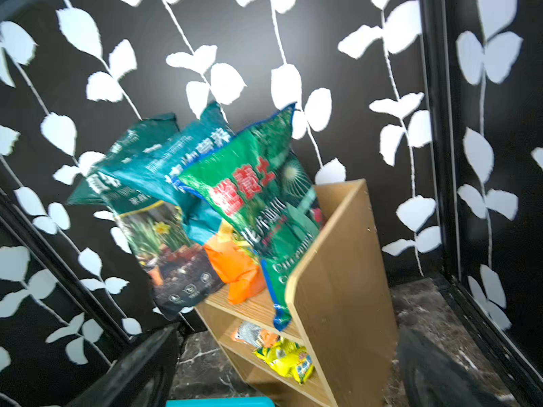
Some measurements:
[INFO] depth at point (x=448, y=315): 0.528 m.
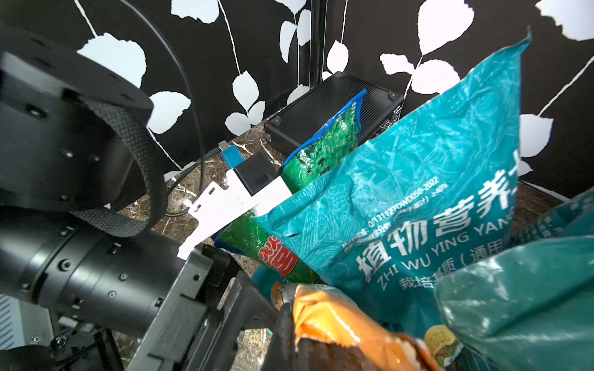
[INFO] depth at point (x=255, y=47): 0.493 m.
